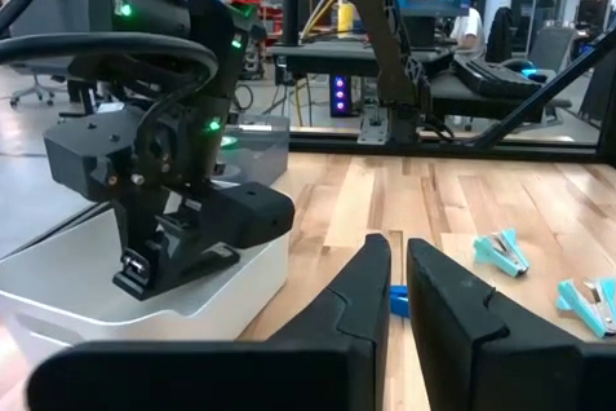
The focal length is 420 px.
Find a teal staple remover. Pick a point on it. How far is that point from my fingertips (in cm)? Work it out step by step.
Where the fingertips would meet: at (398, 256), depth ≈ 11.0 cm
Teal staple remover: at (598, 313), depth ≈ 36.6 cm
Ahead = object depth − fingertip depth = 36.6 − 11.0 = 25.6 cm
Right of the fingertips ≈ 20.0 cm
Down from the fingertips ≈ 9.6 cm
Total distance = √(ahead² + right² + down²) = √(25.6² + 20.0² + 9.6²) = 33.9 cm
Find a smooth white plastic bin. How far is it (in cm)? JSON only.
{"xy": [39, 313], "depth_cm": 24.4}
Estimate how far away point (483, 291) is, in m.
0.074
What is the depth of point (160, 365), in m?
0.036
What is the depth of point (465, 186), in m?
0.616
